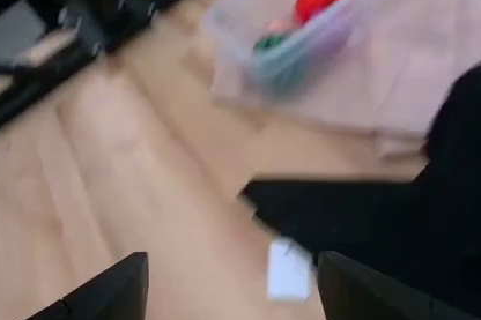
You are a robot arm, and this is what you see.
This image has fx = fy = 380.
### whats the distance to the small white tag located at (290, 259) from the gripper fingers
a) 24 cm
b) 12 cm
a) 24 cm

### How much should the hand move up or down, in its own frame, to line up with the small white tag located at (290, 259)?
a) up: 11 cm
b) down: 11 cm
b) down: 11 cm

